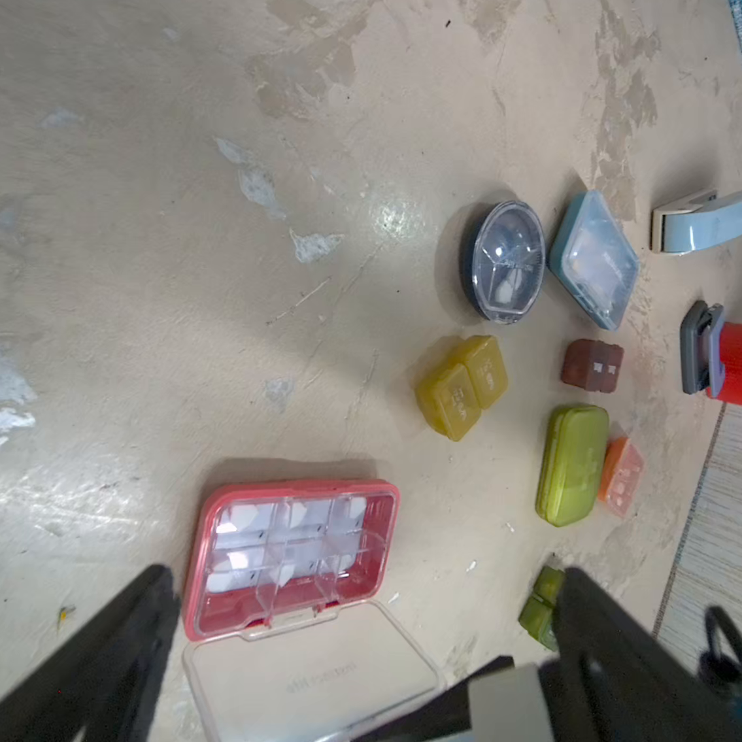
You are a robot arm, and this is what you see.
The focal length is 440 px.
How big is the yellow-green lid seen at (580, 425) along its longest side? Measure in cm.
9.6cm.
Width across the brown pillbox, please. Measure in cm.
3.9cm.
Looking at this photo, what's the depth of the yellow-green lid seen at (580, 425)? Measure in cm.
36.8cm.
